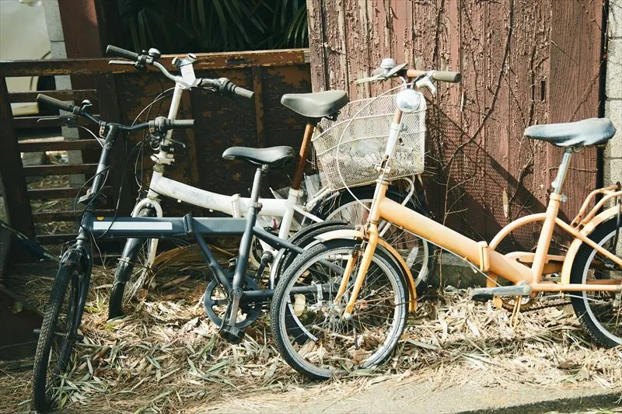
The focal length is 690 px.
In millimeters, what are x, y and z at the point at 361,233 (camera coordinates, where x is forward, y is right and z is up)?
(3830, 278, -147)

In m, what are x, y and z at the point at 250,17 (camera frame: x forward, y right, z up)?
(6.57, -0.57, 1.81)

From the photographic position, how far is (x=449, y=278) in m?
4.82

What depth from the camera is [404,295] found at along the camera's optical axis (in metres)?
3.95

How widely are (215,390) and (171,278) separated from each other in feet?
4.27

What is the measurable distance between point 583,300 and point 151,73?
3.35 m

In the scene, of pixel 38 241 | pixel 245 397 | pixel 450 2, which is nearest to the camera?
pixel 245 397

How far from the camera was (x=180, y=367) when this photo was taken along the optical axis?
4176 mm

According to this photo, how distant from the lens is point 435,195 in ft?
15.9

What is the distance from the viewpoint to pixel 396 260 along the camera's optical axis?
3.90 meters

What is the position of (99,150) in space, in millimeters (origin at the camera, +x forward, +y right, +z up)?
(5688, -1740, 468)

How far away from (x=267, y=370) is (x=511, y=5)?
2762mm

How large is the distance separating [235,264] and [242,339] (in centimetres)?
49

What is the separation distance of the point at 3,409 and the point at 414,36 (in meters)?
3.42

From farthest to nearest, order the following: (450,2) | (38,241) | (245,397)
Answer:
(38,241), (450,2), (245,397)

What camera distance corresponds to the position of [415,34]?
4.64 metres

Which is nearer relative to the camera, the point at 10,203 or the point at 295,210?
the point at 295,210

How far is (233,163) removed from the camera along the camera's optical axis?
5.26m

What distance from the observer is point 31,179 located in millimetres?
8125

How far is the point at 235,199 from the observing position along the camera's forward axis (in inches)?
173

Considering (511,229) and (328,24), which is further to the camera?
(328,24)

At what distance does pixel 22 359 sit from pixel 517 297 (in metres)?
3.08

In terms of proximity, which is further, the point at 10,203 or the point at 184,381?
the point at 10,203
